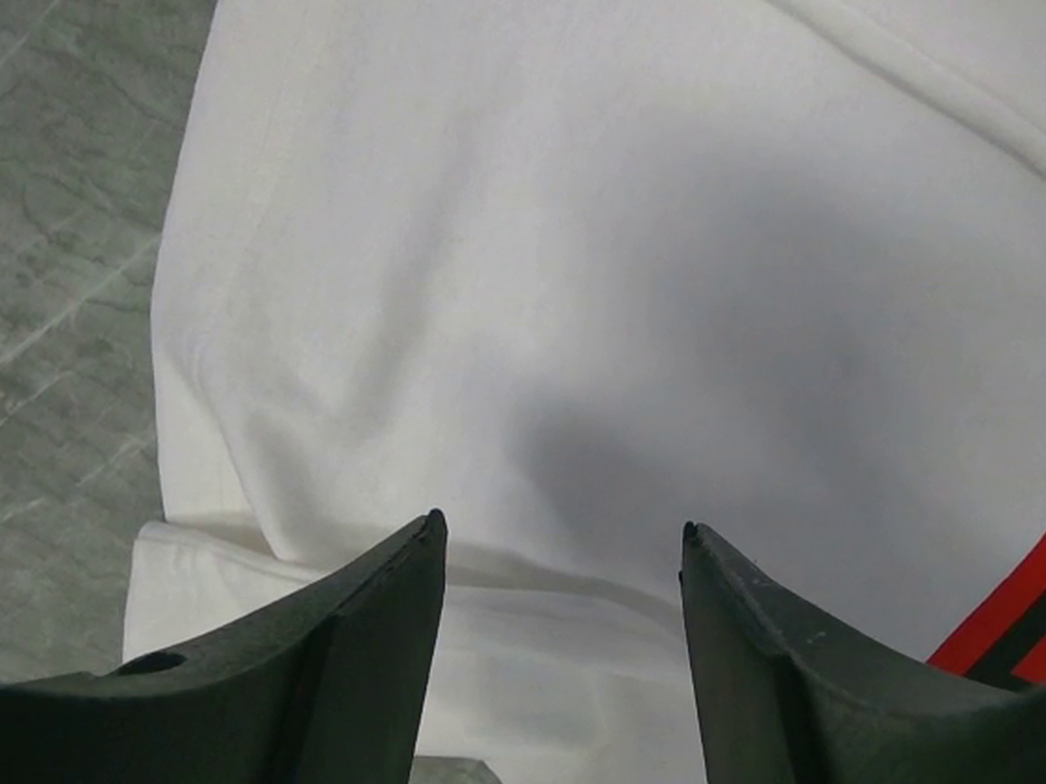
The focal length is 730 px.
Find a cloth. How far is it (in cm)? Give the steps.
Position in the image: (583, 277)
Edge pixels: (170, 209), (1006, 574)
Apparent span = sqrt((1006 - 170)**2 + (574 - 209)**2) = 912 px
Actual span ~ 22.0 cm
Distance from the camera = focal length * actual span / apparent span = 730 * 22.0 / 912 = 17.6 cm
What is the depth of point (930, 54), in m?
0.141
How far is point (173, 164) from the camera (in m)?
0.173
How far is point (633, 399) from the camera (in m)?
0.173
